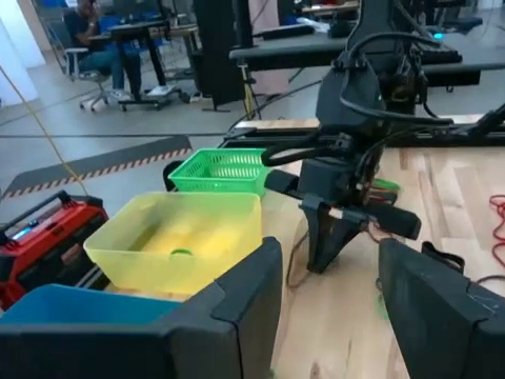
Scanning the photo from its right edge to its left, does the centre come after or before the blue bin at <56, 304>?
before

If the image were rotated 180 degrees, which side would the blue bin at <56, 304> be on, left or right?
right

